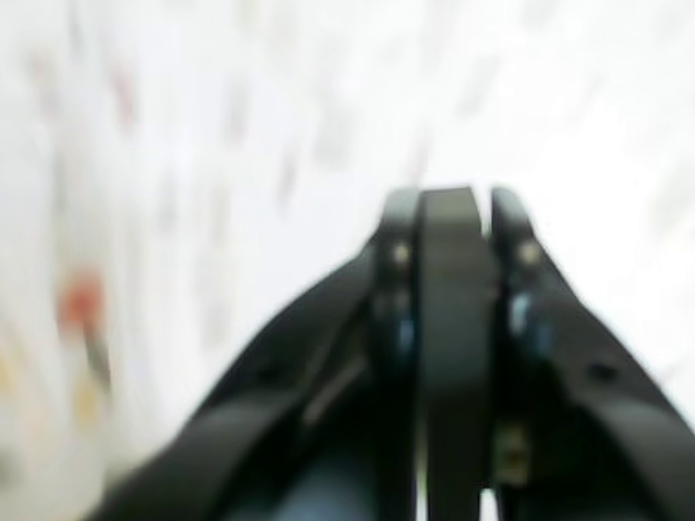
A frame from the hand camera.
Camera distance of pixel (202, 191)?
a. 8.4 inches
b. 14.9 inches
a
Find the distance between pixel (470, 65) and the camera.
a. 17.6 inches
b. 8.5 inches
b
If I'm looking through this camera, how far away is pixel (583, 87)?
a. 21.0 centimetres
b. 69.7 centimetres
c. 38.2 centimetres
a
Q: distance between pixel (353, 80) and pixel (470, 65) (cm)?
3.0 centimetres
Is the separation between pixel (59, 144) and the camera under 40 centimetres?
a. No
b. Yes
b
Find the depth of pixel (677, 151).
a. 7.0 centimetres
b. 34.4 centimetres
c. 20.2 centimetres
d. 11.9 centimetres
c
